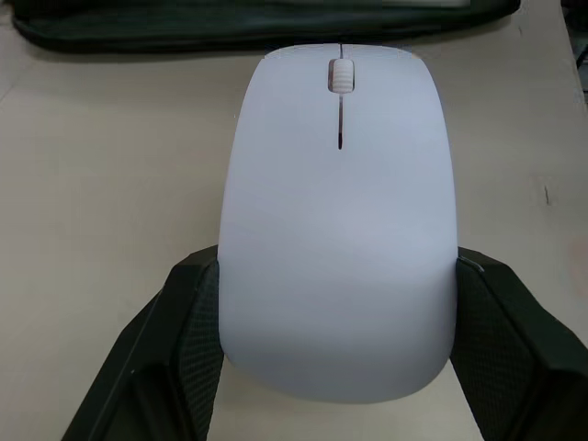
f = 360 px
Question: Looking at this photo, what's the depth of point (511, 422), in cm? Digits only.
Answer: 6.3

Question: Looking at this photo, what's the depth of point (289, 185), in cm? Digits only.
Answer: 8.5

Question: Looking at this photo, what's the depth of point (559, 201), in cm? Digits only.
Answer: 18.8

